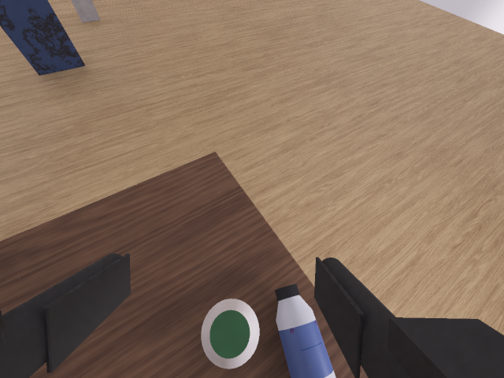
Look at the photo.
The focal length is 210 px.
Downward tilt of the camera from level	57 degrees
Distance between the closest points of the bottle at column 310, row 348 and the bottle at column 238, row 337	2.8 centimeters
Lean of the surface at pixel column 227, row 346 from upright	90 degrees
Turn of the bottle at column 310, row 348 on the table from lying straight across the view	76 degrees
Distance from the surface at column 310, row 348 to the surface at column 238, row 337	11.5 centimeters
